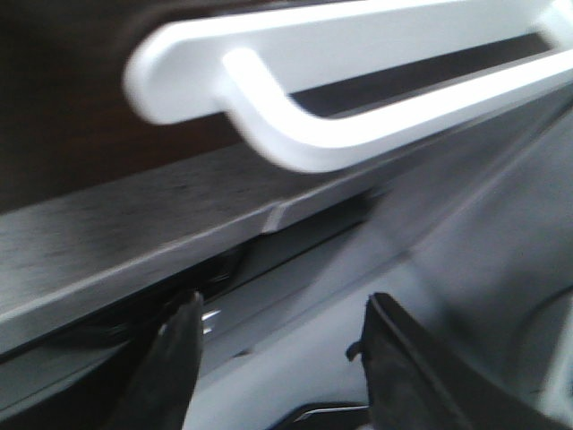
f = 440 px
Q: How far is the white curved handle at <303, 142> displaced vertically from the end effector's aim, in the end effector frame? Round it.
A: 0.05 m up
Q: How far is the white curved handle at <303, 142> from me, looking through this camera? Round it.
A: 0.09 m
